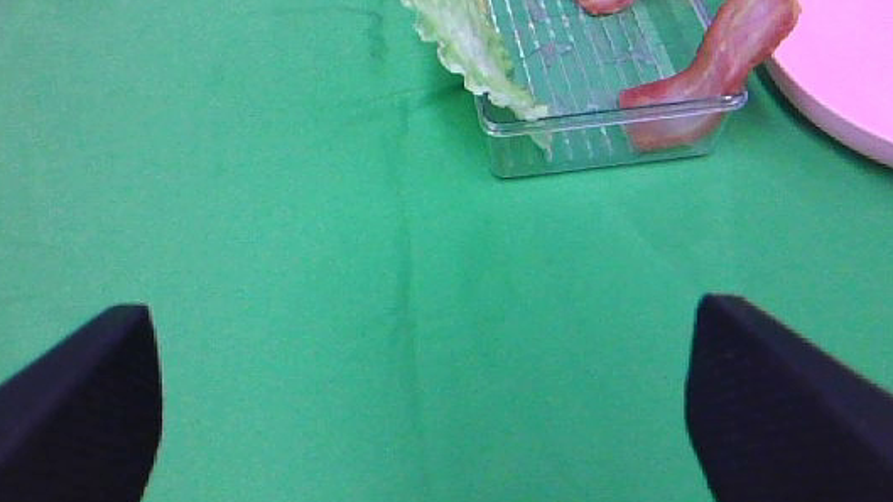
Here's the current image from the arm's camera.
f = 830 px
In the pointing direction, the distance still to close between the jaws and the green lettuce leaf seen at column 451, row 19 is 12.6 in.
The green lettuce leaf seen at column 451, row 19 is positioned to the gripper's right.
